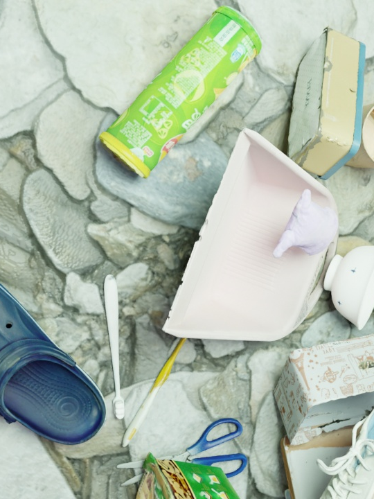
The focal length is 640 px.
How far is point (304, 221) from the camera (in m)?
0.719
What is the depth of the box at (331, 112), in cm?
76.2
